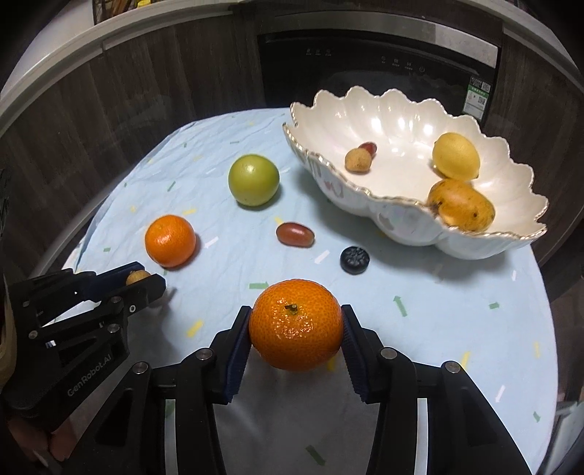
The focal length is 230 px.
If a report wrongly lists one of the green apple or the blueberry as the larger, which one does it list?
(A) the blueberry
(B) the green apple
(A)
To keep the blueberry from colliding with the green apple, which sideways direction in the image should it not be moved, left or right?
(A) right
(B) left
(B)
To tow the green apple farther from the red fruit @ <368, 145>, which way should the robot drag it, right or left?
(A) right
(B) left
(B)
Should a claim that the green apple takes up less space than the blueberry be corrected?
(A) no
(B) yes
(B)
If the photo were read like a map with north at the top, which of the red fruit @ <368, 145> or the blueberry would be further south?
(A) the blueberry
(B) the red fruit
(A)
